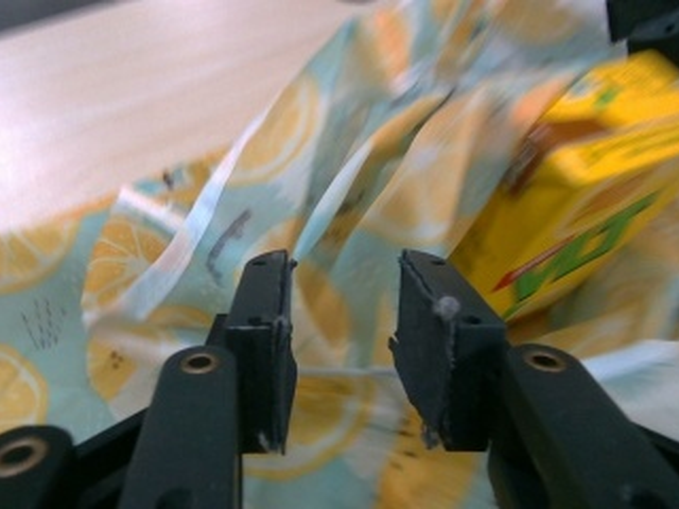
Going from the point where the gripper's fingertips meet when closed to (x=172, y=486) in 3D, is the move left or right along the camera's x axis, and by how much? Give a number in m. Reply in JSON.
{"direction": "left", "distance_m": 0.020}

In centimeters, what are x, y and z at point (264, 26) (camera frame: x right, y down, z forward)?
(-5.4, -16.4, 32.8)

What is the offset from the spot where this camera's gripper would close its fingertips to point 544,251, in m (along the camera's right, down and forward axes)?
(0.058, -0.008, 0.025)

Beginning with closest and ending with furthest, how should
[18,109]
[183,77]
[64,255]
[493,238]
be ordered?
1. [493,238]
2. [64,255]
3. [18,109]
4. [183,77]

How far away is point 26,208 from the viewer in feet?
0.68

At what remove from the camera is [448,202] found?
0.424ft

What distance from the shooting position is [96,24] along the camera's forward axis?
0.989ft

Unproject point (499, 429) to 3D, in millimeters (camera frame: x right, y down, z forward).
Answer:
(25, 27, 73)

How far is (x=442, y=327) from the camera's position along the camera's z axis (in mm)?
78

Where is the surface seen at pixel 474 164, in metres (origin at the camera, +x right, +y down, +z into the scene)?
(0.038, -0.026, 0.133)

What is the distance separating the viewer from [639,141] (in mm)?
123

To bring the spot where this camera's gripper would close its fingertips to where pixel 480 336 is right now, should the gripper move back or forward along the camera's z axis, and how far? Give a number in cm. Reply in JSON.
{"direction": "back", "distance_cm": 4.0}

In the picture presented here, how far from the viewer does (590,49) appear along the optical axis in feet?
0.64

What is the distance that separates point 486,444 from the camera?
78mm

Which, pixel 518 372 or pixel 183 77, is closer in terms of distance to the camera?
pixel 518 372

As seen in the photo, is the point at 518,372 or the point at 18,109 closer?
the point at 518,372

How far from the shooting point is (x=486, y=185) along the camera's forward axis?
134mm

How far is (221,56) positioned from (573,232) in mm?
251

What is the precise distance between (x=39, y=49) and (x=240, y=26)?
132 mm

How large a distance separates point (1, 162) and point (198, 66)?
0.423 feet

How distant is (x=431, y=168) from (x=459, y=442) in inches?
3.20

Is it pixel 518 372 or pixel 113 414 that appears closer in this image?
pixel 518 372

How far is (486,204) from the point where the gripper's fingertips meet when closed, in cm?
5.4

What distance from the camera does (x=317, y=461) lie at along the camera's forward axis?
5.53 inches

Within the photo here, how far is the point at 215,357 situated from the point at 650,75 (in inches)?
5.82

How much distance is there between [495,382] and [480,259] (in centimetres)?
7.7

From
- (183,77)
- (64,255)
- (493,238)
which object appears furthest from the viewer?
(183,77)
